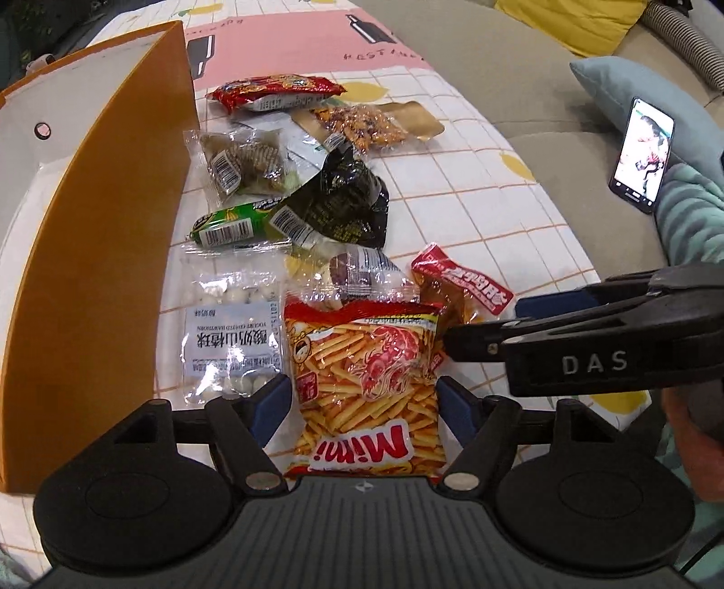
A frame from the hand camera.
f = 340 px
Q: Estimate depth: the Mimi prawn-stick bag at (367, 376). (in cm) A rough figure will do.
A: Its depth is about 14 centimetres.
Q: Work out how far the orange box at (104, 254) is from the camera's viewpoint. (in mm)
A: 117 millimetres from the camera.
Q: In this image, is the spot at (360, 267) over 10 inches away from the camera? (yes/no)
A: No
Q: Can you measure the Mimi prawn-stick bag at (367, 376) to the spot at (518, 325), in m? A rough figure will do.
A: My estimate is 0.07 metres.
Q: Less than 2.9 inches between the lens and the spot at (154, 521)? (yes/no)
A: Yes
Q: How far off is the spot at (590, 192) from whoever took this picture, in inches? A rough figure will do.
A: The depth is 13 inches.
